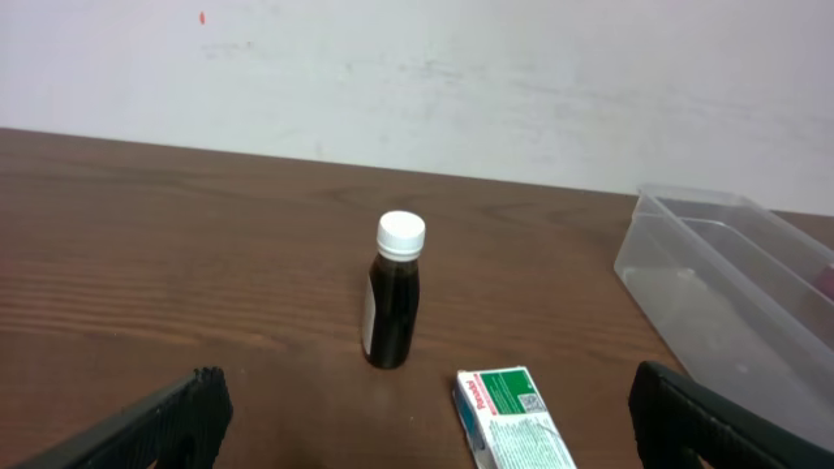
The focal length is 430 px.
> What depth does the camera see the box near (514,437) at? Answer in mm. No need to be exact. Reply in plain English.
The box near (514,437) appears at a camera distance of 242 millimetres.
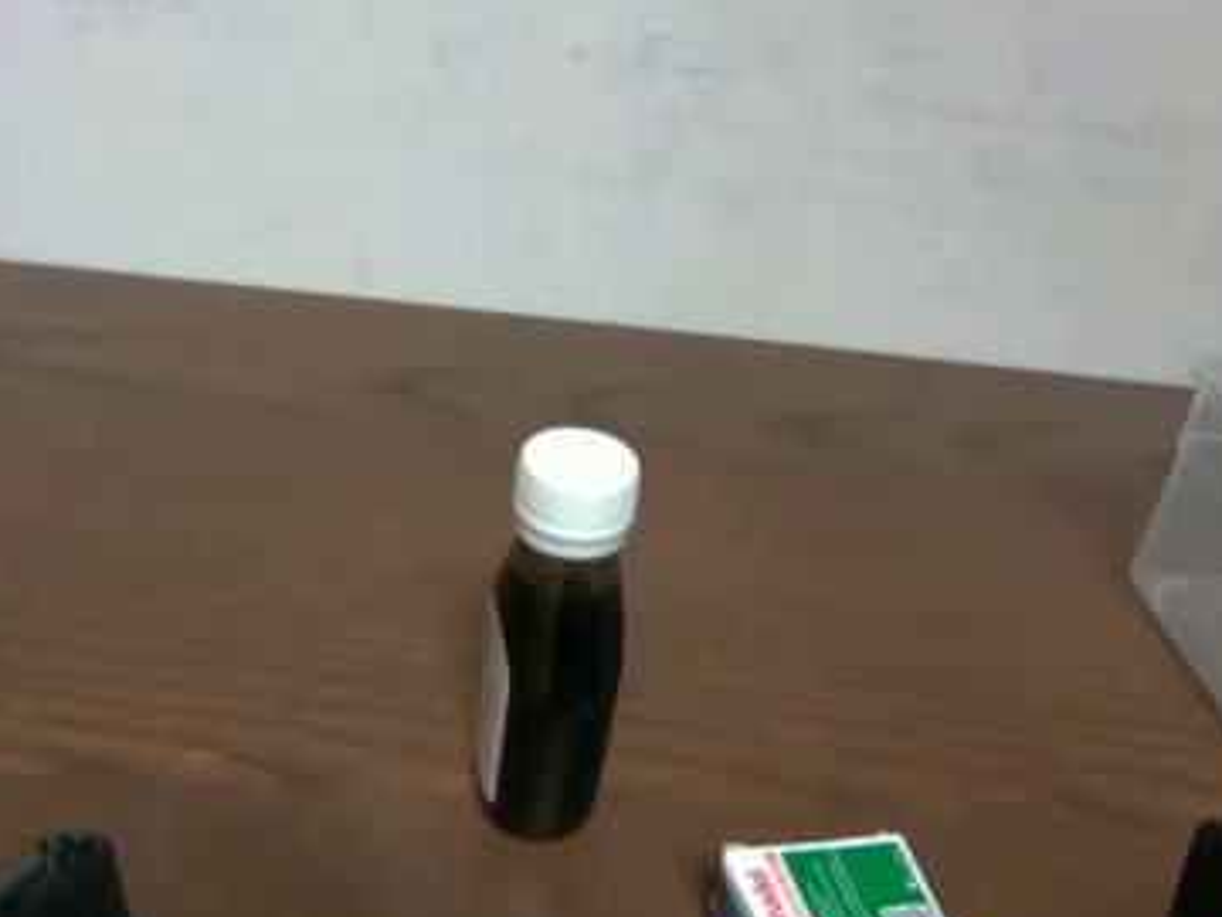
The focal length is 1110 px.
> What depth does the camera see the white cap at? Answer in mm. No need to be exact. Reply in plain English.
The white cap appears at a camera distance of 259 millimetres.
